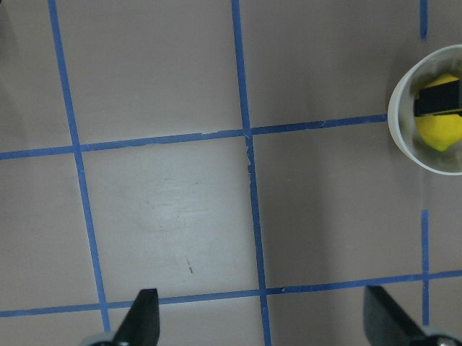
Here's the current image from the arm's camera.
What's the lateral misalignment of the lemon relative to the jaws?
9.7 in right
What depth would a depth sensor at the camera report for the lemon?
16.5 in
